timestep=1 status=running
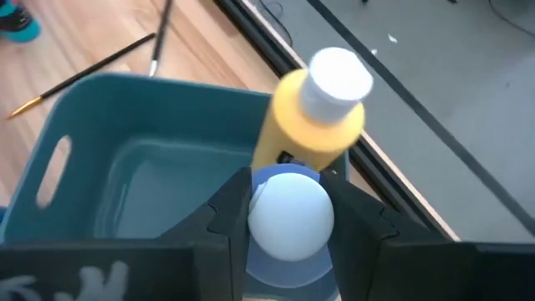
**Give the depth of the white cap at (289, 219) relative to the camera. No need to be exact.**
Roughly 8 centimeters.

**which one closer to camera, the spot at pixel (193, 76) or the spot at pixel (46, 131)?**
The spot at pixel (46, 131).

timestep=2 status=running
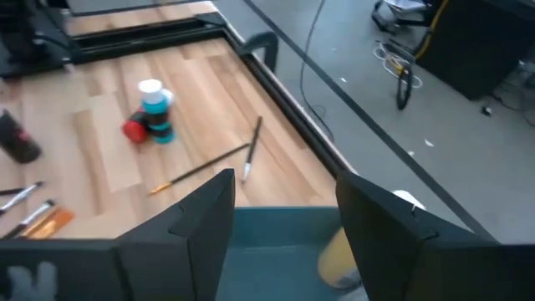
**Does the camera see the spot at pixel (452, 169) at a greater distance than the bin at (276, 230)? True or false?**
True.

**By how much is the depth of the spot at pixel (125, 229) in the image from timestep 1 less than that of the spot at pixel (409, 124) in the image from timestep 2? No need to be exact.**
152 centimeters.

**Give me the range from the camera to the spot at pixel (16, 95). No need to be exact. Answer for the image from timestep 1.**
Roughly 26 centimeters.

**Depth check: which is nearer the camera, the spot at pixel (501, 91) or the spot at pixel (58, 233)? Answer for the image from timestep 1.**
The spot at pixel (58, 233).

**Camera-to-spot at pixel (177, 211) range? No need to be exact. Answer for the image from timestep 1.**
Roughly 24 centimeters.

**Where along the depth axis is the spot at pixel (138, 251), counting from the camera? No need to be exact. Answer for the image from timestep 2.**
Roughly 4 centimeters.

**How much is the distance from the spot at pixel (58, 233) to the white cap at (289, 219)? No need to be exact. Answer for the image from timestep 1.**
Roughly 17 centimeters.

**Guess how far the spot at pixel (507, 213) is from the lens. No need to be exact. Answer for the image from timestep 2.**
Roughly 140 centimeters.

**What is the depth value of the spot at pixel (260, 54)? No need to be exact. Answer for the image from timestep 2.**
Roughly 57 centimeters.

